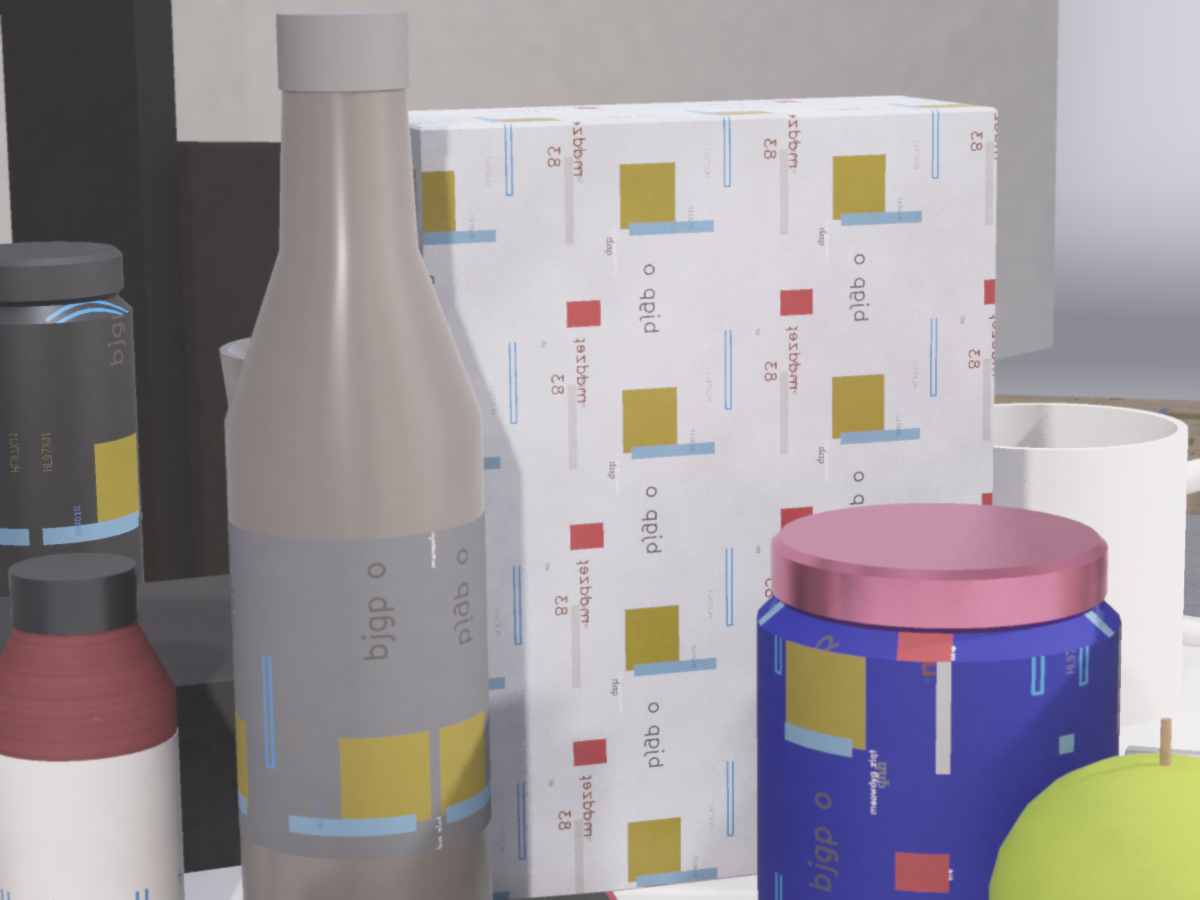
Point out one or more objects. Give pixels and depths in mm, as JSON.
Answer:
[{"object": "jar", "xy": [924, 693], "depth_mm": 631}, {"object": "box", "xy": [689, 425], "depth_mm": 720}]

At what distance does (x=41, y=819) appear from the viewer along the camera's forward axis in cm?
65.3

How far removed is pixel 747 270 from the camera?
2.353 feet

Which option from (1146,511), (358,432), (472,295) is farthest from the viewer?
(1146,511)

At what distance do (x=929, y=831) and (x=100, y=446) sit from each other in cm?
36.1

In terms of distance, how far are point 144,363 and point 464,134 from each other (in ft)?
6.861

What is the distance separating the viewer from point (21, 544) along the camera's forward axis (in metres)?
0.893

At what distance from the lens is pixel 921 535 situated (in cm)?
66.8

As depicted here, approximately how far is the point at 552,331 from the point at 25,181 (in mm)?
2121

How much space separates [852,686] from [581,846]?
12.2 cm

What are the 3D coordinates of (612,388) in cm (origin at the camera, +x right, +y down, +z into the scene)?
(0.3, -1.6, 71.2)

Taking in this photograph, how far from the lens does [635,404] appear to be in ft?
2.344

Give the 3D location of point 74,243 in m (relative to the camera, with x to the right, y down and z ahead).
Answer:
(-0.174, -0.068, 0.925)

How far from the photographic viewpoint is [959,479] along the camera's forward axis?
745mm

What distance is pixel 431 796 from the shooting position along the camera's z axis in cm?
64.4

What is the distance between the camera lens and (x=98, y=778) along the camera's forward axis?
0.652m

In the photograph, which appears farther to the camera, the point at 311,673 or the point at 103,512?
the point at 103,512

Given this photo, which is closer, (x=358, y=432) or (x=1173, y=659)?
(x=358, y=432)
